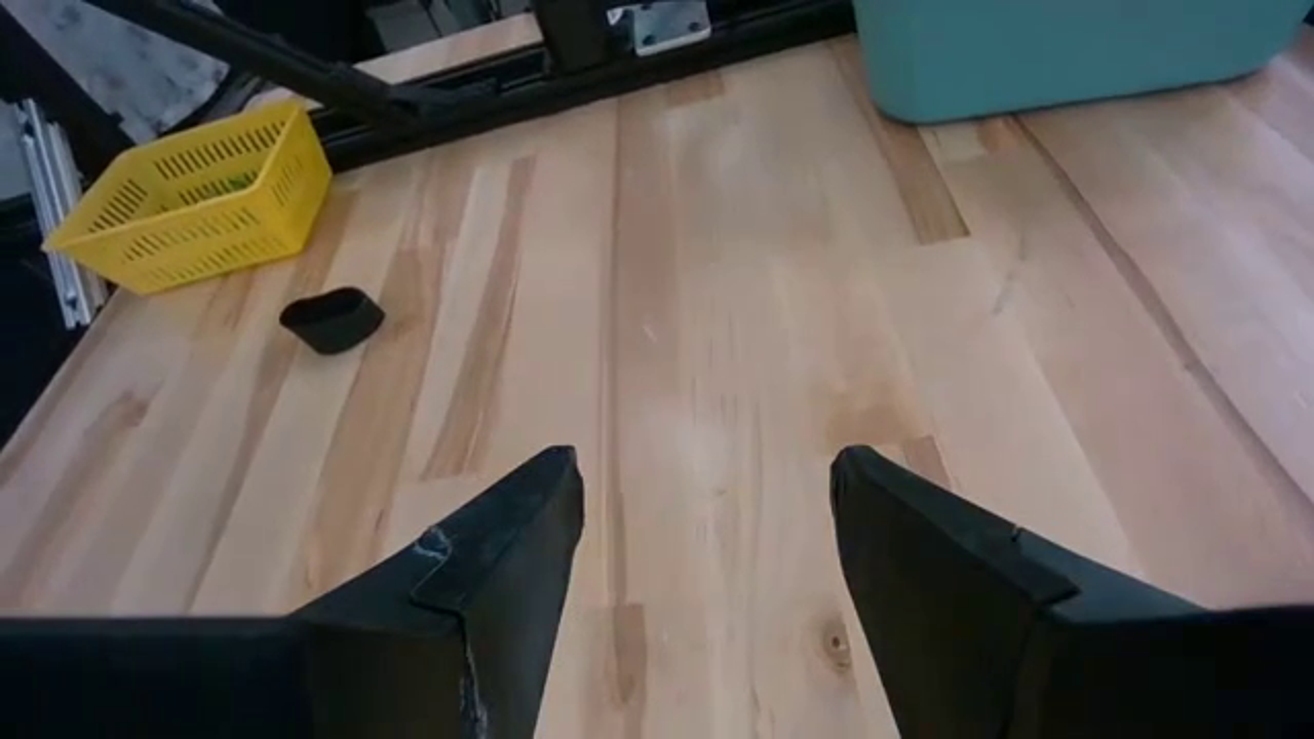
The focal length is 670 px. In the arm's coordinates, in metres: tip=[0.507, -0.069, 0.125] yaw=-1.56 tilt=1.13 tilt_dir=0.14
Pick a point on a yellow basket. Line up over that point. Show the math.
Yellow basket: pixel (198, 208)
Where the gripper would land: (798, 705)
Gap right in the picture ~ -0.307 m
Gap up in the picture ~ 0.275 m
Picture right, in the arm's axes = (cos(yaw), sin(yaw)) = (cos(-1.56), sin(-1.56)) = (0.011, -1.000)
Picture up, in the arm's axes = (-sin(yaw), cos(yaw)) = (1.000, 0.011)
Move = gap right * picture right + gap up * picture up = -0.307 * (0.011, -1.000) + 0.275 * (1.000, 0.011) = (0.272, 0.310) m
Target = tip + move = (0.507, -0.069) + (0.272, 0.310) = (0.779, 0.241) m
Length of the move = sqrt(0.272**2 + 0.310**2) = 0.412 m
Lined up before the move (within 0.02 m)? 0.412 >= 0.02, so no
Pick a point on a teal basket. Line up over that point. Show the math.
Teal basket: pixel (970, 58)
Where the gripper would land: (798, 705)
Gap right in the picture ~ 0.122 m
Gap up in the picture ~ 0.253 m
Picture right, in the arm's axes = (cos(yaw), sin(yaw)) = (cos(-1.56), sin(-1.56)) = (0.011, -1.000)
Picture up, in the arm's axes = (-sin(yaw), cos(yaw)) = (1.000, 0.011)
Move = gap right * picture right + gap up * picture up = 0.122 * (0.011, -1.000) + 0.253 * (1.000, 0.011) = (0.254, -0.119) m
Target = tip + move = (0.507, -0.069) + (0.254, -0.119) = (0.761, -0.188) m
Length of the move = sqrt(0.254**2 + (-0.119)**2) = 0.280 m
Lined up before the move (within 0.02 m)? 0.280 >= 0.02, so no
